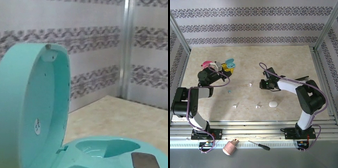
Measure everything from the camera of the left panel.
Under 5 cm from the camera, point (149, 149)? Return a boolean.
False

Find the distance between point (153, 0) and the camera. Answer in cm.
81.4 cm.

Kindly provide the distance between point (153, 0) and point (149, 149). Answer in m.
0.804 m.

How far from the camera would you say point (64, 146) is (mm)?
91 mm.

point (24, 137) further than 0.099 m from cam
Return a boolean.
False

